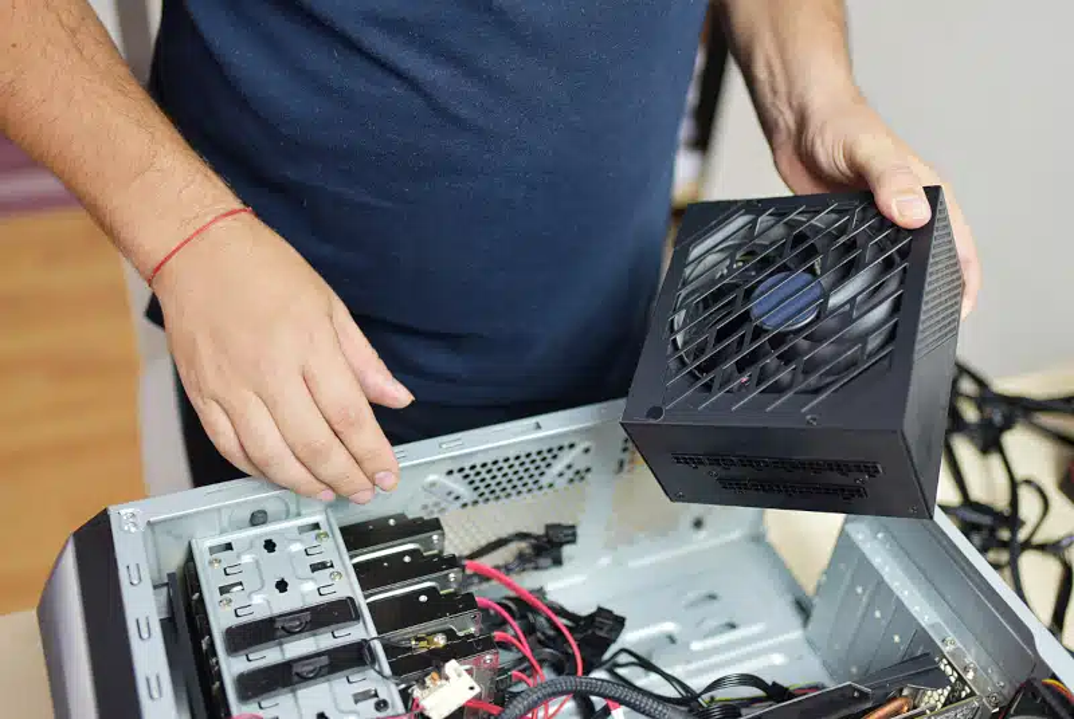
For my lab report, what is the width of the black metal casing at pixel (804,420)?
0.170 m
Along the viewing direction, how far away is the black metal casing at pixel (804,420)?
0.694 m
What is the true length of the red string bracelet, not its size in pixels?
0.063 m
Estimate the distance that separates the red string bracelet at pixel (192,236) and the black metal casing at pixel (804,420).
0.309 m
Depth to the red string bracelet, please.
0.764 m
